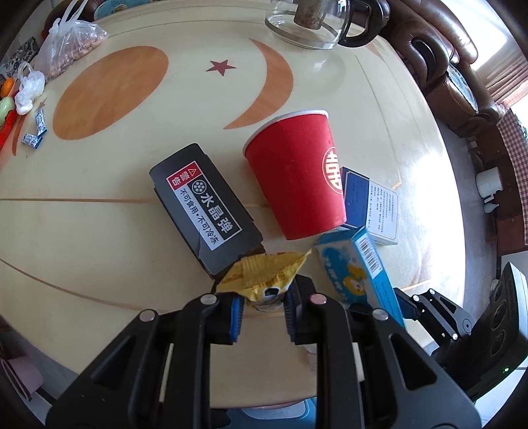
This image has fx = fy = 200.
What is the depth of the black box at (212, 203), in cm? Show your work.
Actual size ≈ 5.1 cm
Edges: (177, 228), (232, 190)
Apparent size = sqrt((232 - 177)^2 + (228 - 190)^2) = 67 px
Depth = focal length * actual size / apparent size = 200 * 5.1 / 67 = 15.2 cm
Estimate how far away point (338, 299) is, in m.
0.177
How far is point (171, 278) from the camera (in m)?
0.157
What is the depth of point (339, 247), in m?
0.145
